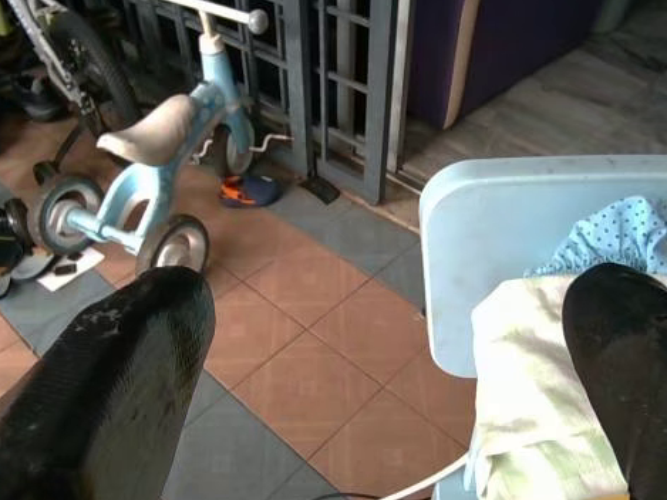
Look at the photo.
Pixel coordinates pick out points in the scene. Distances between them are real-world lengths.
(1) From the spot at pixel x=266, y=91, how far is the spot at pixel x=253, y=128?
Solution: The distance is about 0.3 feet.
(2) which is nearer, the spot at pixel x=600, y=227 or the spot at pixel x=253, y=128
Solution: Closer: the spot at pixel x=600, y=227
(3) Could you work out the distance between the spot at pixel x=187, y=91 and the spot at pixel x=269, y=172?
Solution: Around 1.2 feet, point to point.
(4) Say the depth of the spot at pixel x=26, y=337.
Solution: 3.6 feet.
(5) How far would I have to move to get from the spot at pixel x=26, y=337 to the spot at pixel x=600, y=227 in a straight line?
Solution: Approximately 3.5 feet.
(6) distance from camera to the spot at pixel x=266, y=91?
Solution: It's about 4.6 feet away.
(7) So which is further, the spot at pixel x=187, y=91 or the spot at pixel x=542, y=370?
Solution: The spot at pixel x=187, y=91.
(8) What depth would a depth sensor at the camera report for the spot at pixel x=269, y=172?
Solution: The camera is 4.6 feet from the spot at pixel x=269, y=172.
